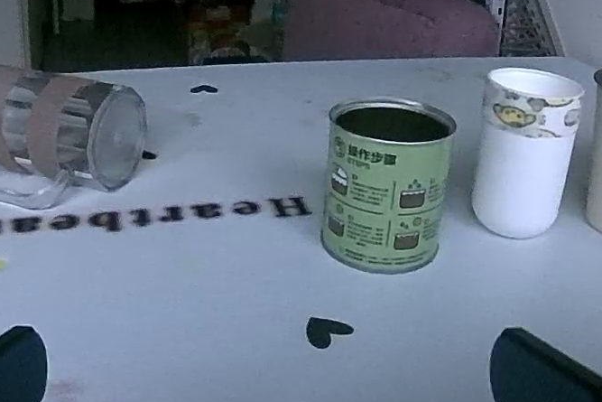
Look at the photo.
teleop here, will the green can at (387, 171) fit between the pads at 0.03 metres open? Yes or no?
no
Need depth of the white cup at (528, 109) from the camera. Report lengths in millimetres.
362
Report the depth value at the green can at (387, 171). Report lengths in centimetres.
34.7
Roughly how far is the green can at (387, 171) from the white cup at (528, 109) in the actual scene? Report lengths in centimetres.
9.4
